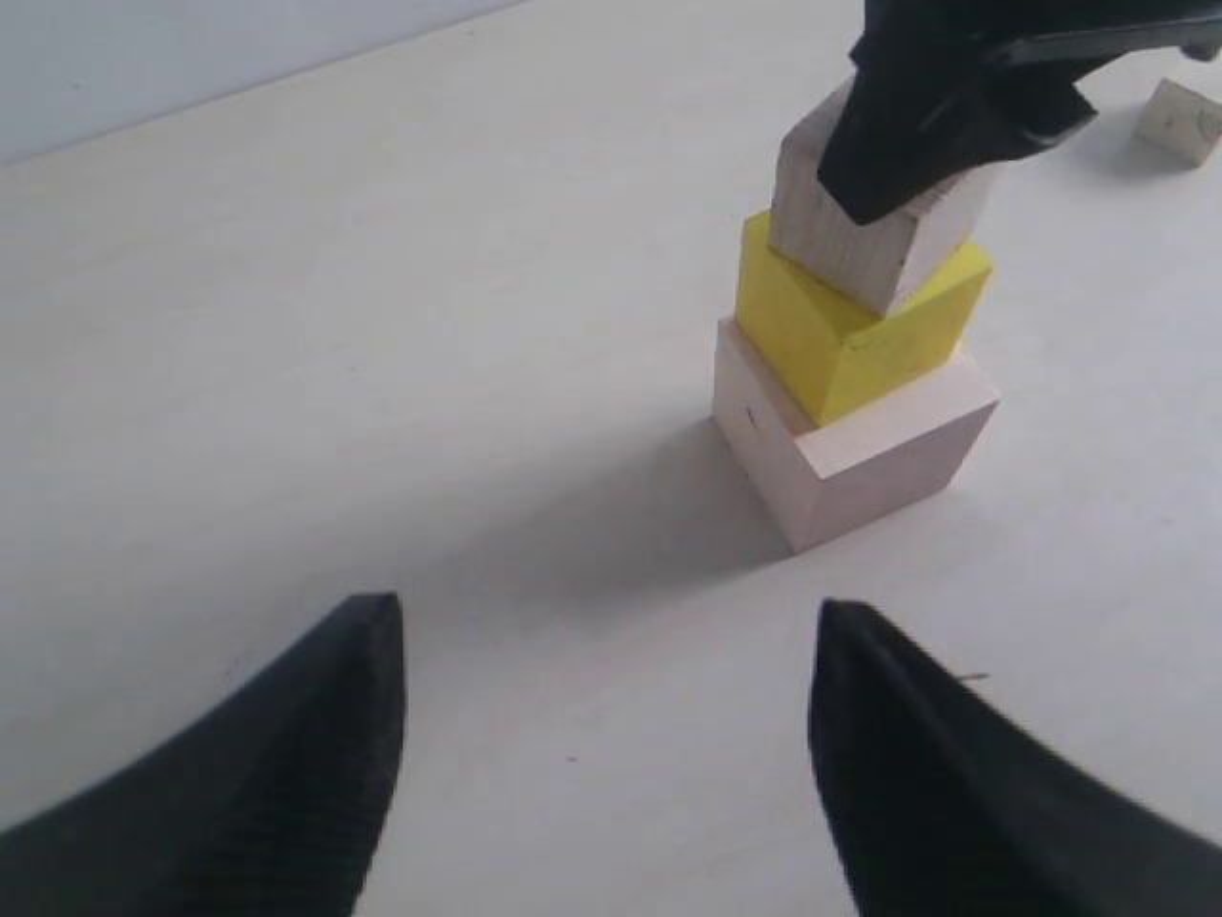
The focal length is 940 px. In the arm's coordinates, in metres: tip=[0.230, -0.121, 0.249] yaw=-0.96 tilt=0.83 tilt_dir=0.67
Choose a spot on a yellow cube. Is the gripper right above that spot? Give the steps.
Yellow cube: pixel (837, 354)
Spot straight below the gripper: (653, 821)
Offset right in the picture: about 0.065 m
Offset up in the picture: about 0.134 m
Picture right, in the arm's axes = (cos(yaw), sin(yaw)) = (cos(-0.96), sin(-0.96)) = (0.574, -0.819)
Picture up, in the arm's axes = (-sin(yaw), cos(yaw)) = (0.819, 0.574)
Move = offset right * picture right + offset up * picture up = 0.065 * (0.574, -0.819) + 0.134 * (0.819, 0.574) = (0.147, 0.024) m
Target = tip + move = (0.230, -0.121) + (0.147, 0.024) = (0.377, -0.097) m
Length of the move = sqrt(0.147^2 + 0.024^2) = 0.149 m
Lined up (within 0.02 m)? 0.149 >= 0.02, so no
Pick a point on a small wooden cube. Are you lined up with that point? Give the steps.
Small wooden cube: pixel (842, 476)
Spot straight below the gripper: (653, 821)
Offset right in the picture: about 0.074 m
Offset up in the picture: about 0.114 m
Picture right, in the arm's axes = (cos(yaw), sin(yaw)) = (cos(-0.96), sin(-0.96)) = (0.574, -0.819)
Picture up, in the arm's axes = (-sin(yaw), cos(yaw)) = (0.819, 0.574)
Move = offset right * picture right + offset up * picture up = 0.074 * (0.574, -0.819) + 0.114 * (0.819, 0.574) = (0.136, 0.005) m
Target = tip + move = (0.230, -0.121) + (0.136, 0.005) = (0.366, -0.116) m
Length of the move = sqrt(0.136^2 + 0.005^2) = 0.136 m
Lined up (within 0.02 m)? 0.136 >= 0.02, so no
